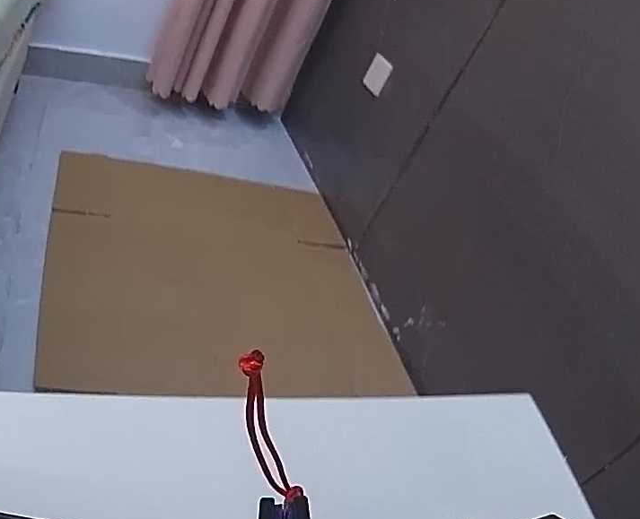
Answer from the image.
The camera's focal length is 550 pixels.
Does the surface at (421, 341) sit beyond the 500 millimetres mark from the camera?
Yes.
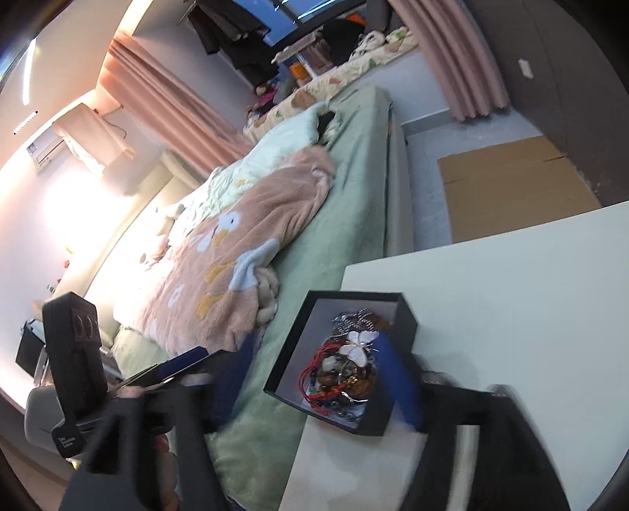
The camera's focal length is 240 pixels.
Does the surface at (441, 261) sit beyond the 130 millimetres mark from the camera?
Yes.
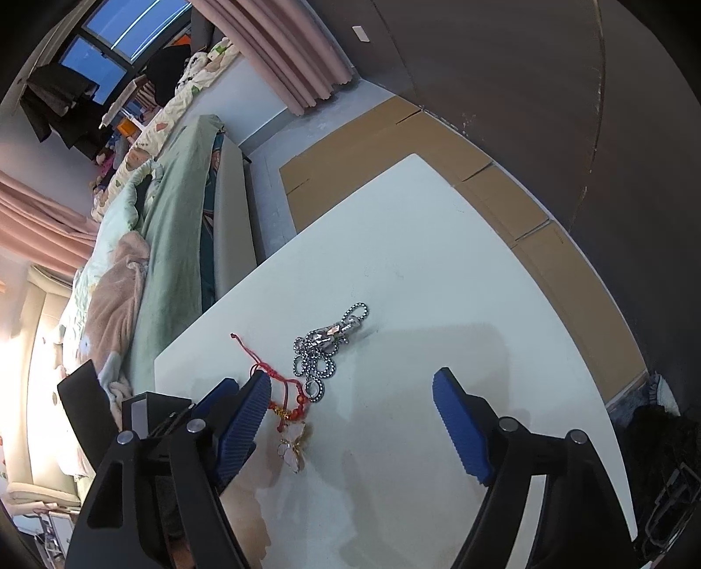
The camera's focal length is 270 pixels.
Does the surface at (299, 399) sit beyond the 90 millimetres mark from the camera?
Yes.
